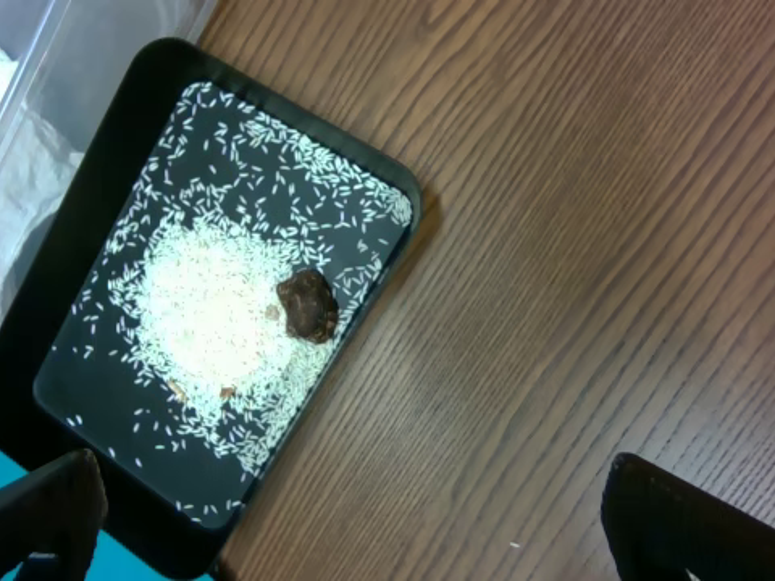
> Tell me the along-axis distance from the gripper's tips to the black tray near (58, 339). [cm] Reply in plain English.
Around 23.5 cm forward.
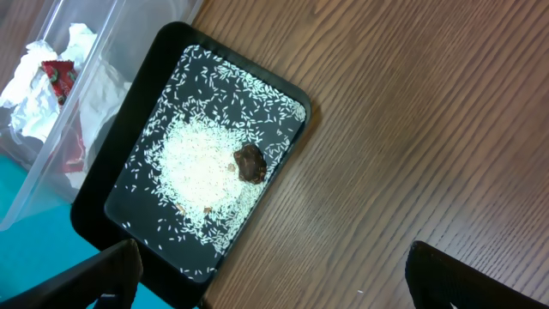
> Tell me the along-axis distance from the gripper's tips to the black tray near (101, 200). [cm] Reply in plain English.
Around 22.2 cm forward.
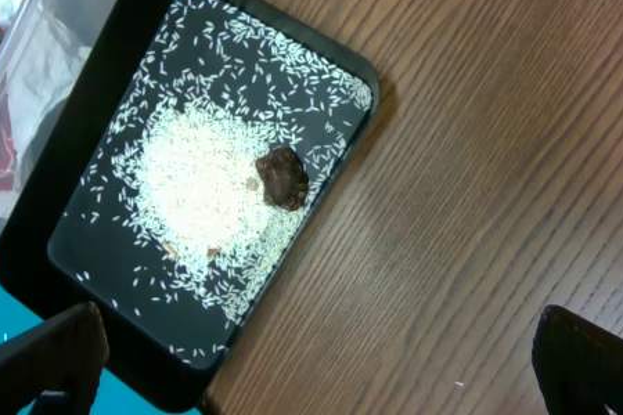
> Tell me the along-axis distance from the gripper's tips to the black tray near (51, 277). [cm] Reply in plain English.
Around 21.1 cm forward.
